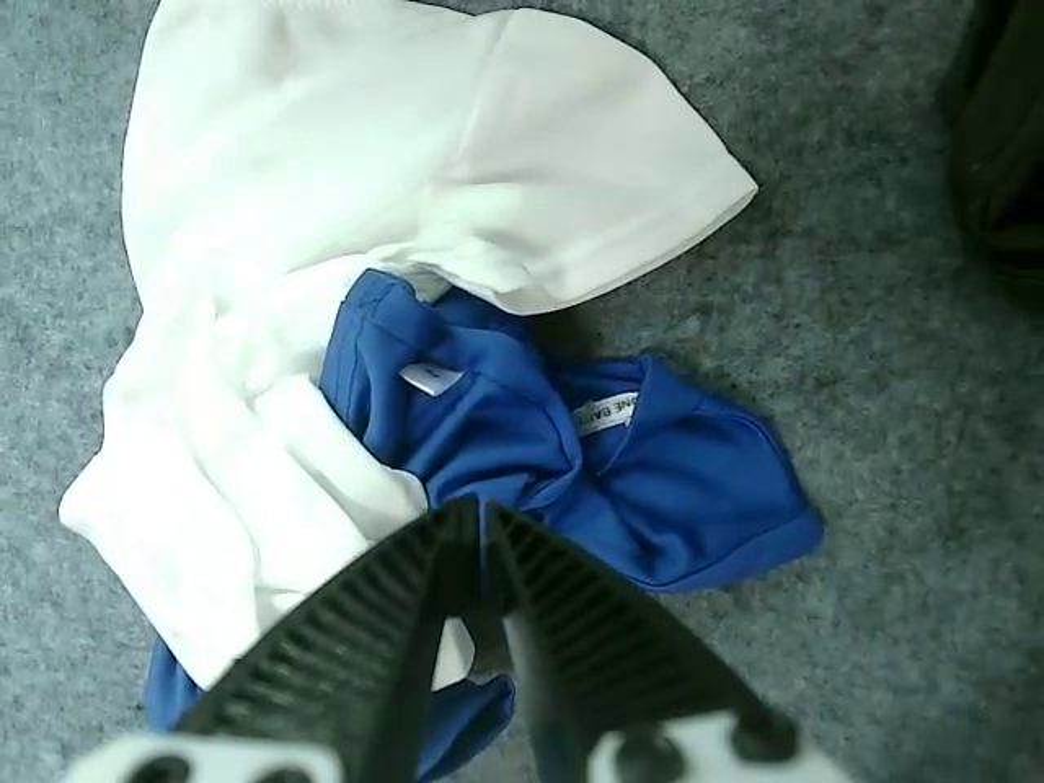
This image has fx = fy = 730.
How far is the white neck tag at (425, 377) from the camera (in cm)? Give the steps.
Physical span ≈ 1.6 cm
Opposite edges: (400, 371), (452, 385)
Span in the image = √((452 - 400)² + (385 - 371)²) = 54 px
Distance = focal length × physical span / span in the image = 730 × 1.6 / 54 = 21.6 cm
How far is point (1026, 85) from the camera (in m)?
0.20
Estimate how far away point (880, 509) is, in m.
0.25
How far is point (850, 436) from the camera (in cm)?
24.6
